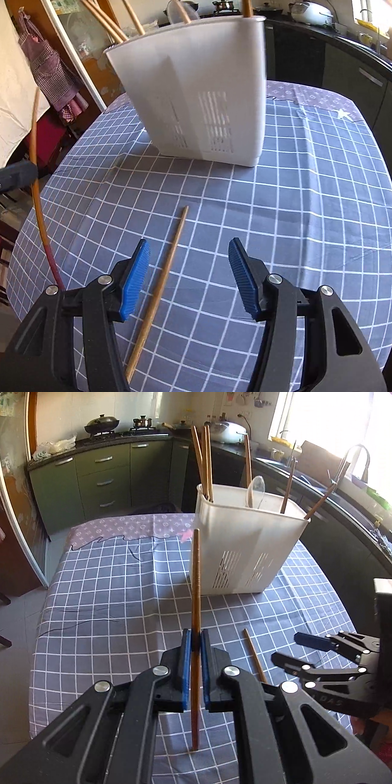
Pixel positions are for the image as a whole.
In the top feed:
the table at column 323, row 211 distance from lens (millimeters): 158
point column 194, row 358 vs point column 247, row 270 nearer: point column 247, row 270
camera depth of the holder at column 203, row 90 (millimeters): 137
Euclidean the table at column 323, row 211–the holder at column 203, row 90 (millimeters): 163
